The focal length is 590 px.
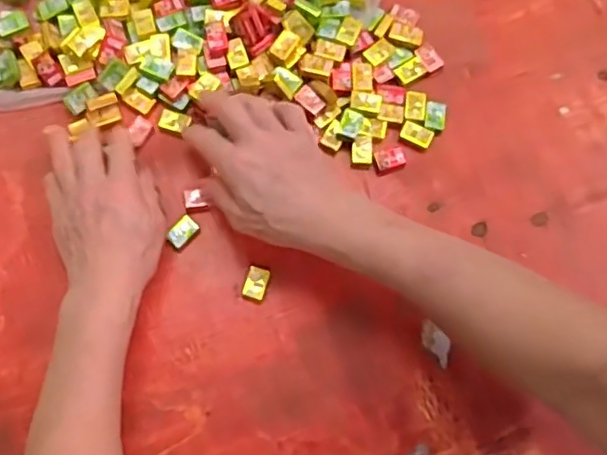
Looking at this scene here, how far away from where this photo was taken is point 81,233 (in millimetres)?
414

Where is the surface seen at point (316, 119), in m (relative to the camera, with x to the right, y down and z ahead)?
(0.009, -0.090, 0.510)

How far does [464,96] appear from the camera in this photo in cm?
53.4

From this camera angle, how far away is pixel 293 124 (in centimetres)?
45.3

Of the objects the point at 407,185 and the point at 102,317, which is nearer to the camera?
the point at 102,317

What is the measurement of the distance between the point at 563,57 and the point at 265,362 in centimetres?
37.9

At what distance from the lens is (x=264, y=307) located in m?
0.461

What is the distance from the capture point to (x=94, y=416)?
357 mm

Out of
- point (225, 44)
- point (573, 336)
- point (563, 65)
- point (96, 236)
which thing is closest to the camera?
point (573, 336)

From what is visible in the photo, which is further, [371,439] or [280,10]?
[280,10]

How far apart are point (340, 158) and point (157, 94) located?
0.536 ft

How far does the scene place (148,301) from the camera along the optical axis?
0.453 metres

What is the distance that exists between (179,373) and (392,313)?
0.172 m

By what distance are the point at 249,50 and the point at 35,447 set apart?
35.2 cm

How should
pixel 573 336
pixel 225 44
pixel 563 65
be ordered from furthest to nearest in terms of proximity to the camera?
pixel 563 65, pixel 225 44, pixel 573 336

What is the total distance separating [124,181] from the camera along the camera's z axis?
0.431 meters

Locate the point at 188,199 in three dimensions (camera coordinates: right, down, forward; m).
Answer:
(-0.095, -0.022, 0.476)

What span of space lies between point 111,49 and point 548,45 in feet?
1.261

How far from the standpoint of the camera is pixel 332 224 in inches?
15.99

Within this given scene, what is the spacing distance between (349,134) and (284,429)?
0.806 ft

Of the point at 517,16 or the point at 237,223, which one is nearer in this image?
the point at 237,223

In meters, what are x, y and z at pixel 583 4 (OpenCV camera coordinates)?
(0.252, -0.200, 0.577)

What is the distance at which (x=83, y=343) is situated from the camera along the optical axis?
37.2 centimetres
